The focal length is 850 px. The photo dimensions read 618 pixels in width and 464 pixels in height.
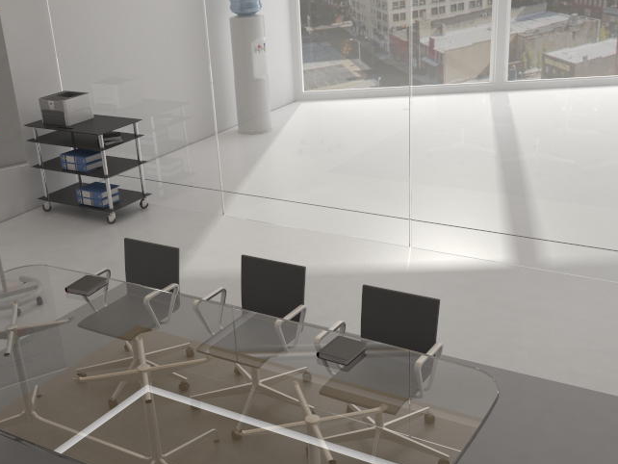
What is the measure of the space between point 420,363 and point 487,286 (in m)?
2.54

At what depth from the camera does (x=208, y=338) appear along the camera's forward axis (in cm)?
410

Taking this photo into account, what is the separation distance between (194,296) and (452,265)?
1976mm

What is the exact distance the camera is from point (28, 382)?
12.4 feet

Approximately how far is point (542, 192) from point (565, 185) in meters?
0.17

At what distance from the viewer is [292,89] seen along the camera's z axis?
23.0ft

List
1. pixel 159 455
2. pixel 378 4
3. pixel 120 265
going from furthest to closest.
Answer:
pixel 120 265, pixel 378 4, pixel 159 455

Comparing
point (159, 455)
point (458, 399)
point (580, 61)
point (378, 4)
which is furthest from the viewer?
point (378, 4)

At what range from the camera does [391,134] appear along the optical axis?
669cm

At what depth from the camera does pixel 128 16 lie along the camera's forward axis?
302 inches

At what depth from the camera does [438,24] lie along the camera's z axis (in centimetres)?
620

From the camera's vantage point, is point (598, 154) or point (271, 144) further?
point (271, 144)

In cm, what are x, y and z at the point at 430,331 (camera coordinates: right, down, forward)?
(60, 50, 424)

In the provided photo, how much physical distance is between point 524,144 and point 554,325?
136 centimetres

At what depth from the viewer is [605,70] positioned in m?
5.72

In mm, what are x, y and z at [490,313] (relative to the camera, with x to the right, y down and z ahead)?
(1223, 551, 5784)

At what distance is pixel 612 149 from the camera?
585 cm

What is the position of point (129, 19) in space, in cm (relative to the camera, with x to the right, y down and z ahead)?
(-160, -189, 767)

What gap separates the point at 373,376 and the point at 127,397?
3.51ft

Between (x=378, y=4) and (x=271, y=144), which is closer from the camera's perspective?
(x=378, y=4)

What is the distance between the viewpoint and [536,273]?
635 cm

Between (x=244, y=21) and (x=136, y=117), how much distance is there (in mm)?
1598
